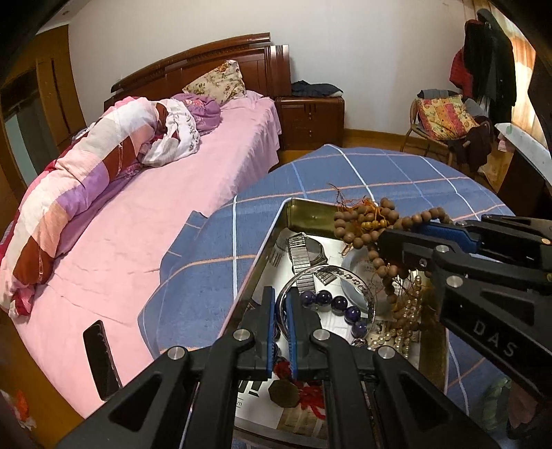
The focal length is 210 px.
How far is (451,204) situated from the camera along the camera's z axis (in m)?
0.245

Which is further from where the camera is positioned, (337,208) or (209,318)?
(337,208)

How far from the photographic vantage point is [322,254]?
200mm

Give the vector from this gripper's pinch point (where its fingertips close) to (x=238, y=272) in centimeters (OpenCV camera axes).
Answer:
(-3.6, -0.3, 6.4)

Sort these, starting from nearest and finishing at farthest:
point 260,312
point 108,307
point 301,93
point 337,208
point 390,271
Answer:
point 260,312 < point 390,271 < point 337,208 < point 108,307 < point 301,93

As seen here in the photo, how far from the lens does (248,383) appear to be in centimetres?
12.4

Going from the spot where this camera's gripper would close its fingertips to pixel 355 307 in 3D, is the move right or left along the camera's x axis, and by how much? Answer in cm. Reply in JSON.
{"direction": "right", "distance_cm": 6.2}

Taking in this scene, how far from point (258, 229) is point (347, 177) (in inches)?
6.16

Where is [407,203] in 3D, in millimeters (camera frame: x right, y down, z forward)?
(178, -48, 251)

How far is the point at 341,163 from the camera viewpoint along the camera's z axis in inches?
12.33

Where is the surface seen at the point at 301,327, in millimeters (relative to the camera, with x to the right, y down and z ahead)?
(10, 38, 85)

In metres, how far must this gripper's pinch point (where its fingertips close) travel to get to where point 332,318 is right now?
0.062

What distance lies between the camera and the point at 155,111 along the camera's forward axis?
729 mm

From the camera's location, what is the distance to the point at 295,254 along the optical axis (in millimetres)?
187

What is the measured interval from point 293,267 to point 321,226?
0.190 feet

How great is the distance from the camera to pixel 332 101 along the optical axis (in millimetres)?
1315

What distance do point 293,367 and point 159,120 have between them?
1061 mm

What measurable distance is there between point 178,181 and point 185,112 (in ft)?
1.623

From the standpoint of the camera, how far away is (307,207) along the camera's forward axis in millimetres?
205

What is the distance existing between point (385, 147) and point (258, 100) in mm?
1224

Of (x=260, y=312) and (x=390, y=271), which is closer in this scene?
(x=260, y=312)

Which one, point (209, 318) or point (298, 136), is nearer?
point (209, 318)

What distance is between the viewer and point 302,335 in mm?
80

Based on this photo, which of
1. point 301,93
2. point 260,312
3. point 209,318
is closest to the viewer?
point 260,312

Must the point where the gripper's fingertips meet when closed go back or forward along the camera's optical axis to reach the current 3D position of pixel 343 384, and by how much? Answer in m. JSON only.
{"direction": "back", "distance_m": 0.078}

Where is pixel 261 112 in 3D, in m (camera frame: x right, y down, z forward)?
(-0.101, -0.775, 1.147)

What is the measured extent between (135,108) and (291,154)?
121.6 cm
